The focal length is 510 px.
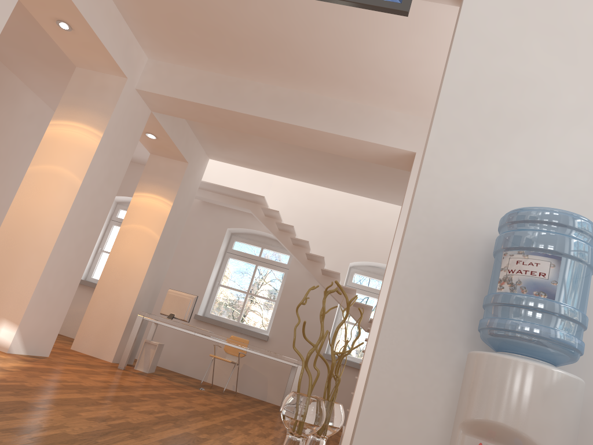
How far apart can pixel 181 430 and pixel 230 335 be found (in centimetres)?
511

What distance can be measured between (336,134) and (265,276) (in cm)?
628

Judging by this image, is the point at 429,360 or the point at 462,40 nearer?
the point at 429,360

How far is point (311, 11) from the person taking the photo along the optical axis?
4245mm

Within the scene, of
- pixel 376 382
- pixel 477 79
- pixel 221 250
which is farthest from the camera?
pixel 221 250

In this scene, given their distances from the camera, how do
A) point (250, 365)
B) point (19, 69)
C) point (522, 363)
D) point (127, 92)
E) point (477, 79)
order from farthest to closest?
point (250, 365), point (19, 69), point (127, 92), point (477, 79), point (522, 363)

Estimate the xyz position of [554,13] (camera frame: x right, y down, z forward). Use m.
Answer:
(1.36, -1.10, 2.70)

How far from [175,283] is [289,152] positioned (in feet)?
11.4

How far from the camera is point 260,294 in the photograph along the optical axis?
11.0 meters

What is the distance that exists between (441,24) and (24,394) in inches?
153

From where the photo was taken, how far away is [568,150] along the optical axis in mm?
2469

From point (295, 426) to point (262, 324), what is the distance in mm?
8760

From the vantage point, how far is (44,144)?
537cm

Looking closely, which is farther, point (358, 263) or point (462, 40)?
point (358, 263)

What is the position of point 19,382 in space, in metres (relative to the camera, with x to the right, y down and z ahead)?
(-1.92, 1.11, 3.56)

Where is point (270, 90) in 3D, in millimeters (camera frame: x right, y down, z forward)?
(-278, -1429, 5546)

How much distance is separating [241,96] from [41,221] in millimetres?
2401

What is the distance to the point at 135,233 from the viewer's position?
24.2 feet

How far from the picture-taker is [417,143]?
5.20 meters

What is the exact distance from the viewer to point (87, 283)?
916 cm

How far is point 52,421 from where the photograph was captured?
276cm

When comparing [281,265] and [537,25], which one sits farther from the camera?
[281,265]

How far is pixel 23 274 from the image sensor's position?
4.96 meters
